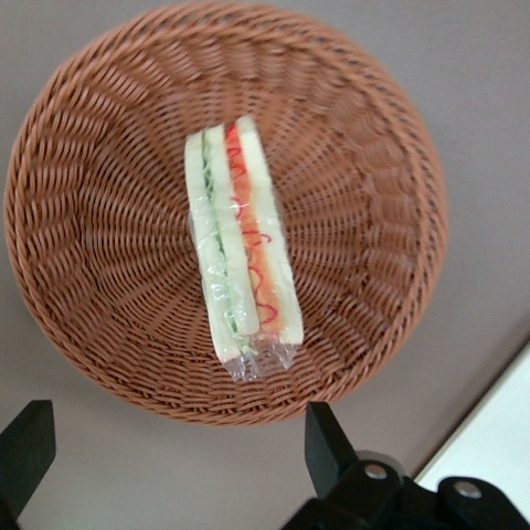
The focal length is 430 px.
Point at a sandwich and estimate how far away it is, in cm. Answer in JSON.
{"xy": [240, 261], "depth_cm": 23.5}
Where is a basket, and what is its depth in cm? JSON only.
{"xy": [103, 244], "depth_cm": 33.6}
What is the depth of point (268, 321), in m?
0.226
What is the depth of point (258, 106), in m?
0.292
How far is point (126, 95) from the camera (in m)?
0.283
